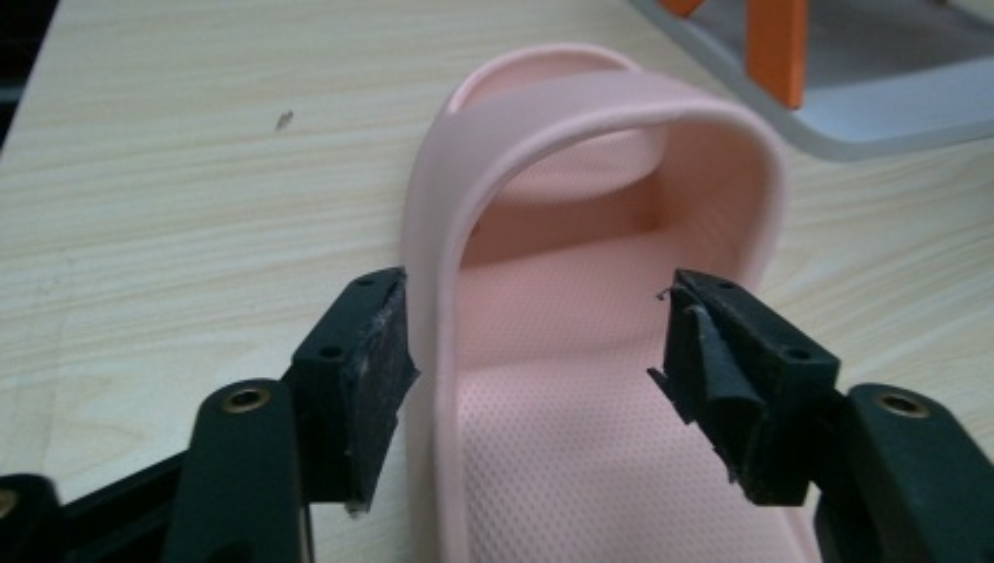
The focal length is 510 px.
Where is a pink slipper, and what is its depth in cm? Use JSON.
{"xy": [542, 324], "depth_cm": 17.5}
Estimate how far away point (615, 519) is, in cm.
13.4
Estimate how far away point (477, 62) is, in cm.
29.0
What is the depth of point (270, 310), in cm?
17.0
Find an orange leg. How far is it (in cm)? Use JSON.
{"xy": [777, 64], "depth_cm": 25.6}
